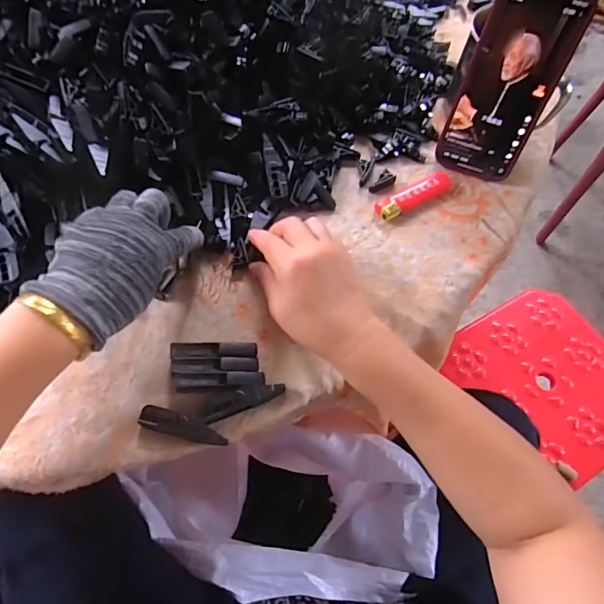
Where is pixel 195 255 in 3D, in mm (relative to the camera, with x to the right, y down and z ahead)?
(-95, -41, 390)

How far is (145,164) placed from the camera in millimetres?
369

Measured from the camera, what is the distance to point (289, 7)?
1.402 feet

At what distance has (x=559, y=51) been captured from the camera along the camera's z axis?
0.359 m

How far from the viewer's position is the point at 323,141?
1.427 ft

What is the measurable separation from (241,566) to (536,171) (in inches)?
20.10

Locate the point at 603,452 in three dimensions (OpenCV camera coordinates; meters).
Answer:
(0.420, 0.210, 0.608)

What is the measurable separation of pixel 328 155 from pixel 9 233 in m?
0.290

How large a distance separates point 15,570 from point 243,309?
0.295 m

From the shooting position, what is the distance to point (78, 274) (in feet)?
0.939

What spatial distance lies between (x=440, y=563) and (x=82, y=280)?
0.439 m

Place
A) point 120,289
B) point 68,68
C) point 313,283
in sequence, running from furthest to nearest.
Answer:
point 68,68, point 313,283, point 120,289

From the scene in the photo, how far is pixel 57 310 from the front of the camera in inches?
10.90

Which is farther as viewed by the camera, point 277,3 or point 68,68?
point 277,3

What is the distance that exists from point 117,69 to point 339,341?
295 millimetres

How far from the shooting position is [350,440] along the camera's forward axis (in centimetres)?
48.2

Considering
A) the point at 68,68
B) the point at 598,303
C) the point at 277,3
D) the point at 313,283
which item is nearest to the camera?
the point at 313,283

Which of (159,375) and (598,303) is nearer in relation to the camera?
(159,375)

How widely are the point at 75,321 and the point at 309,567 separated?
0.365 metres

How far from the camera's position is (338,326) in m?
0.325

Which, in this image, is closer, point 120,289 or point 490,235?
point 120,289

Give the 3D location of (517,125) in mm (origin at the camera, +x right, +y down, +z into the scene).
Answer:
(198, -162, 400)

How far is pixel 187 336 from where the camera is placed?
0.360 m
